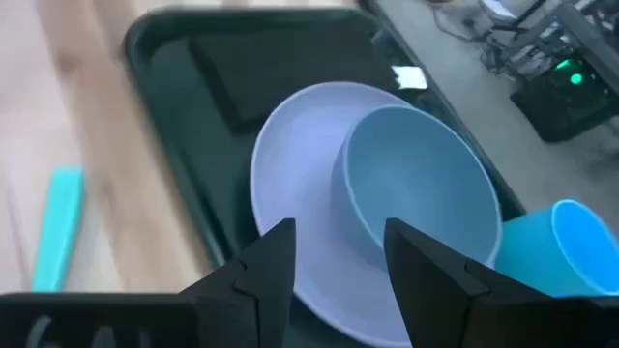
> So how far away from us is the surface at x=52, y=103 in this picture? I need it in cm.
The surface at x=52, y=103 sits about 24.7 cm away.
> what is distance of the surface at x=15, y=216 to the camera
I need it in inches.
The surface at x=15, y=216 sits about 8.0 in away.
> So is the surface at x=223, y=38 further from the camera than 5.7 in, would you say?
yep
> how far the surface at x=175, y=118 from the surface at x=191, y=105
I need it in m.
My estimate is 0.022 m.
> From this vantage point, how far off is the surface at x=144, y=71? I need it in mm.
Approximately 282 mm.
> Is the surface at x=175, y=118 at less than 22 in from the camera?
yep
